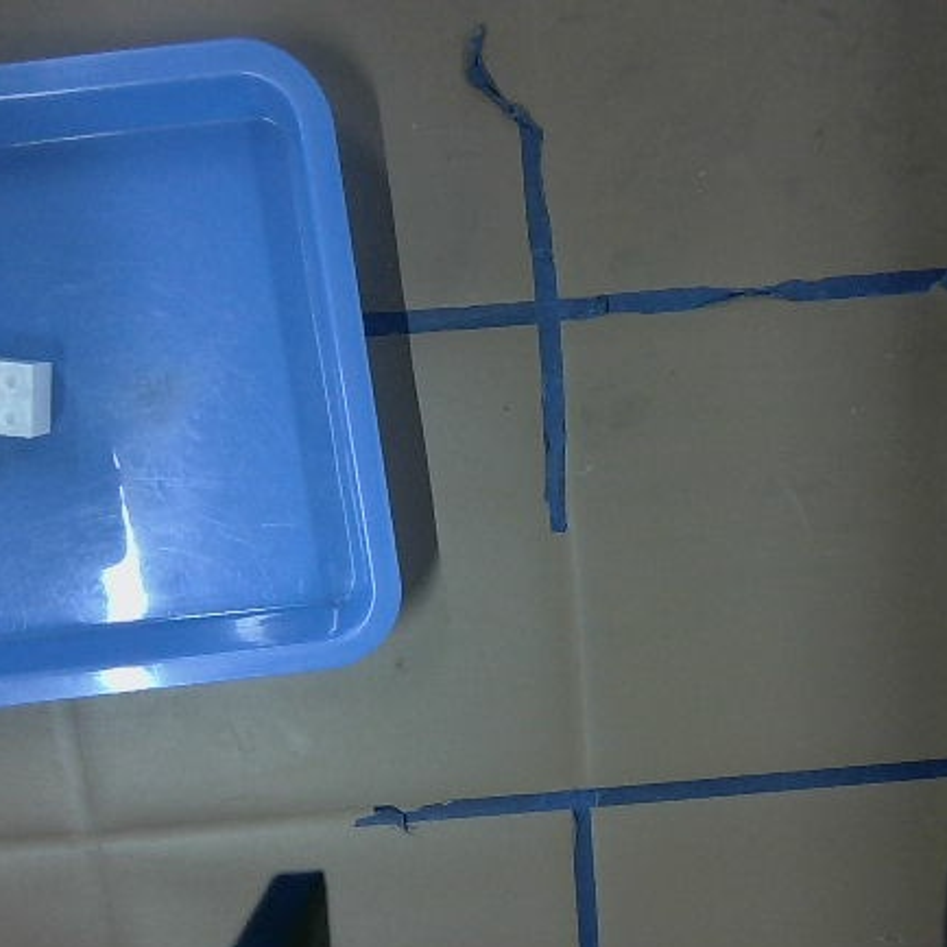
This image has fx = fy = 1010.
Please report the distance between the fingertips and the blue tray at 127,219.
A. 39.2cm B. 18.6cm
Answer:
A. 39.2cm
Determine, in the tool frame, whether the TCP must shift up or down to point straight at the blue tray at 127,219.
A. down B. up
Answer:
B. up
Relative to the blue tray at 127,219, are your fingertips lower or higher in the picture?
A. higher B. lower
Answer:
B. lower
